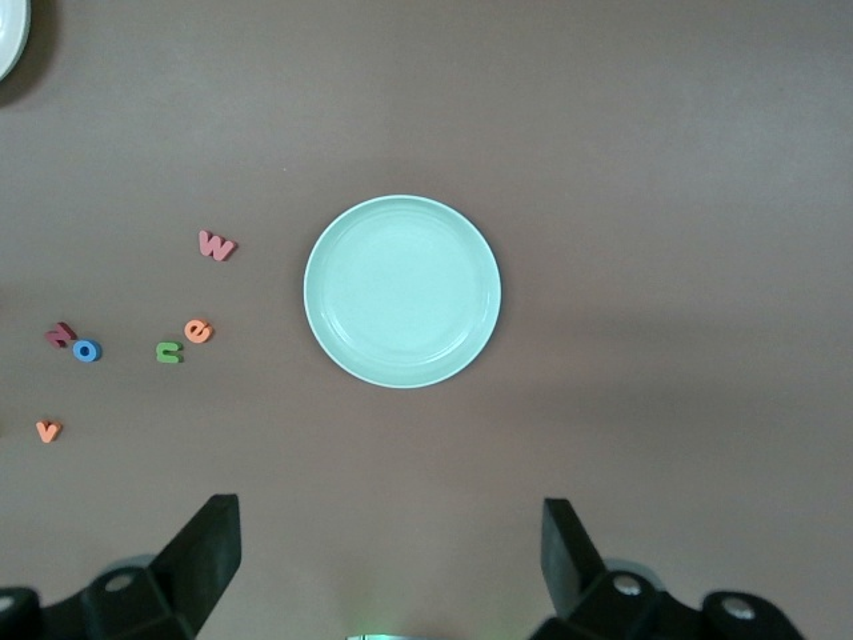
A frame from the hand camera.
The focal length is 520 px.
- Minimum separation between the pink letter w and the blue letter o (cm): 16.0
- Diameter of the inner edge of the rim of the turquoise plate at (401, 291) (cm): 18.8
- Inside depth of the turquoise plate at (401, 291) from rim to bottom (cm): 1.8
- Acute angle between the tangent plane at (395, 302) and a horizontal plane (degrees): 1
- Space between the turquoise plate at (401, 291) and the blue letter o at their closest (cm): 24.2
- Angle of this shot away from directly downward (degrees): 14
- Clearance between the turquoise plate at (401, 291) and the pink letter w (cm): 8.1
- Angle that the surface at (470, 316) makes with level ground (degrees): 20
